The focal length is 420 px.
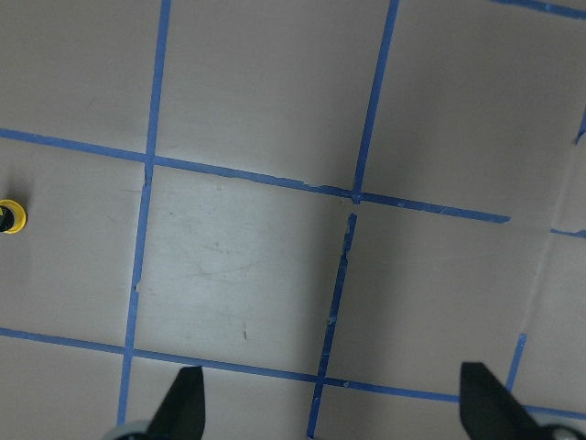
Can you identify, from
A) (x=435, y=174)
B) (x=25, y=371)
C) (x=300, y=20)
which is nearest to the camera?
(x=300, y=20)

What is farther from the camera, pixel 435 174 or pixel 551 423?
pixel 551 423

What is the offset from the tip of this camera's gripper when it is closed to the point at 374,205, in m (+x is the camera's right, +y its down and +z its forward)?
(0.080, -0.076, 0.342)

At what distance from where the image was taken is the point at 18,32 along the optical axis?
460mm

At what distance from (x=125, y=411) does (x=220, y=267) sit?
229 mm

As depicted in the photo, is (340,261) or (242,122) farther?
(340,261)

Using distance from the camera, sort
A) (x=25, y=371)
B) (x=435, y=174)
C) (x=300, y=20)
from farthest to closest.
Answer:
(x=25, y=371), (x=435, y=174), (x=300, y=20)

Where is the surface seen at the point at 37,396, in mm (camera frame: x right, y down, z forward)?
(-329, 222, 537)

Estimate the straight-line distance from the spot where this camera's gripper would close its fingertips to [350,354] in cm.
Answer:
39.5

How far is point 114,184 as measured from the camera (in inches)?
19.36

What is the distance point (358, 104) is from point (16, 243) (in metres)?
0.432

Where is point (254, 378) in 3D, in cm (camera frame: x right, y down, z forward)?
(-5.3, 19.8, 53.8)

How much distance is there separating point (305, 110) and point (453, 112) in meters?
0.169

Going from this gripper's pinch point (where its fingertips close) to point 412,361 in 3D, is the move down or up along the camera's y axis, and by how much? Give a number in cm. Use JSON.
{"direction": "down", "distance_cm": 12.0}

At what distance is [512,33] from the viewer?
0.470 m

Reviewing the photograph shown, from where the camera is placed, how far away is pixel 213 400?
1.781 feet

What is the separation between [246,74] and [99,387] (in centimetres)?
42.5

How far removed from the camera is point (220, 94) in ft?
1.562

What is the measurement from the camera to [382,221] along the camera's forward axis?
50.6 cm

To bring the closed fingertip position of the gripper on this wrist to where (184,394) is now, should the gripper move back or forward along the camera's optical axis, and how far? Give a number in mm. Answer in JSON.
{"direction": "back", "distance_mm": 35}

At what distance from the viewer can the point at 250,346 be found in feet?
1.741

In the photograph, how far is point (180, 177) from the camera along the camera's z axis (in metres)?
0.492

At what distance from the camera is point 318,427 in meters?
0.553

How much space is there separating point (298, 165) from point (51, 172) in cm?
28.5

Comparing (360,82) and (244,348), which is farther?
(244,348)

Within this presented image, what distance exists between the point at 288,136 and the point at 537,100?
287mm

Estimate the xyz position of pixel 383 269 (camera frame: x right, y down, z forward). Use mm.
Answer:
(106, 57, 516)
